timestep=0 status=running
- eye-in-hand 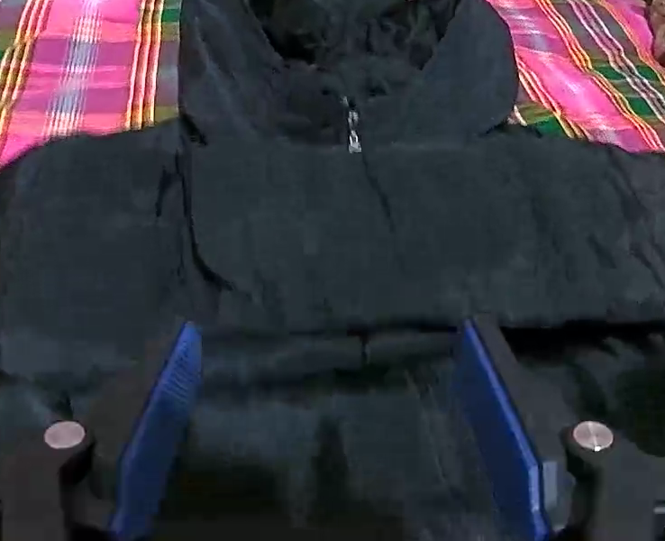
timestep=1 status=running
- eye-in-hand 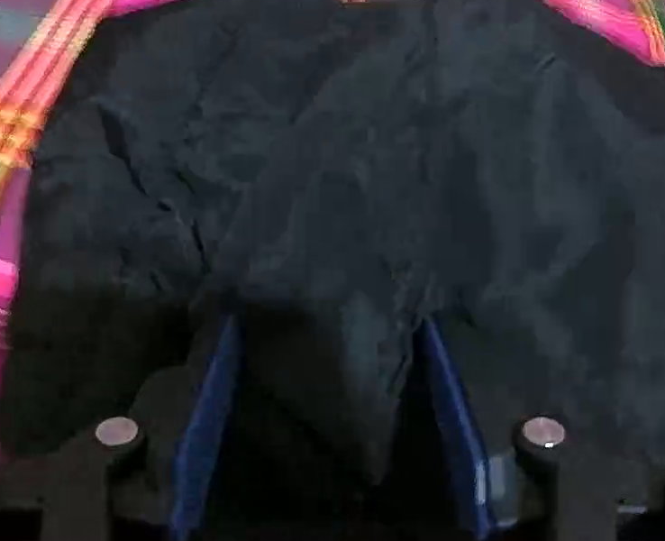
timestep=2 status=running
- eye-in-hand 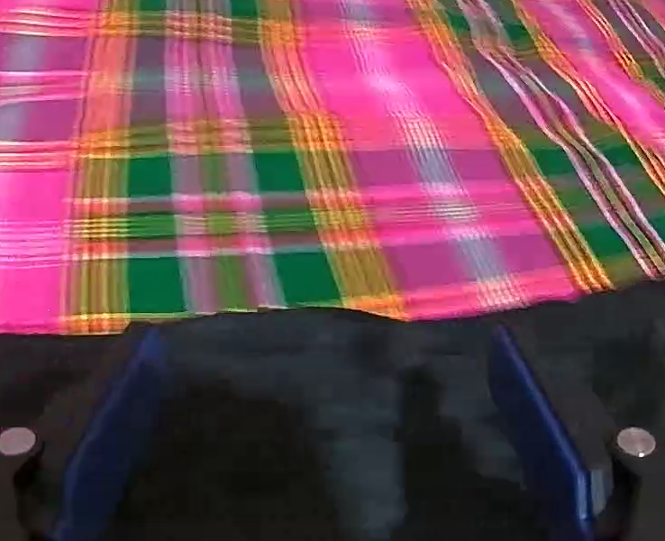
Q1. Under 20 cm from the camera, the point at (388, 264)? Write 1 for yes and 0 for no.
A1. 0

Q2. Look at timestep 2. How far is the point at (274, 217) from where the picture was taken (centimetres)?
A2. Depth: 29.0 cm.

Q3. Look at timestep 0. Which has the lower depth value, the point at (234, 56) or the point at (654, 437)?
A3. The point at (654, 437) is closer.

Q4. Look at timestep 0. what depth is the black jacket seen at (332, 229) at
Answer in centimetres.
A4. It's about 29.5 cm away.

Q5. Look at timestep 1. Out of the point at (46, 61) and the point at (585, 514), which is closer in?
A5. Looks like the point at (585, 514).

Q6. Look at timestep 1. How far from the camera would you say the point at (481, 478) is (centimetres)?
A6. Approximately 7.4 cm.

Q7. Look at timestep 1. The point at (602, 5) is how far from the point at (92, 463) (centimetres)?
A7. My estimate is 45.7 cm.

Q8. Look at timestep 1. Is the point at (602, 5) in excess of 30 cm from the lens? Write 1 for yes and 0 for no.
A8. 1

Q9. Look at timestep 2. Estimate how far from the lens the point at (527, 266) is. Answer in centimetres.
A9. Around 30.6 cm.

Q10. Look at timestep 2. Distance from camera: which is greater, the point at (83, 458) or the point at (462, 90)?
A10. The more distant is the point at (462, 90).

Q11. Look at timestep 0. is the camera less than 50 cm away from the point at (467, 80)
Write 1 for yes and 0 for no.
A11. 1

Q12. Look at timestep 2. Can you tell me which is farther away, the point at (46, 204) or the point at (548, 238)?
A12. Farther: the point at (548, 238)

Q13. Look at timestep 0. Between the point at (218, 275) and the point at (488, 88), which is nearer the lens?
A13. It's the point at (218, 275).

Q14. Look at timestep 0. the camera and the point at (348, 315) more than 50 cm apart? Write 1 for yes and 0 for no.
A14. 0

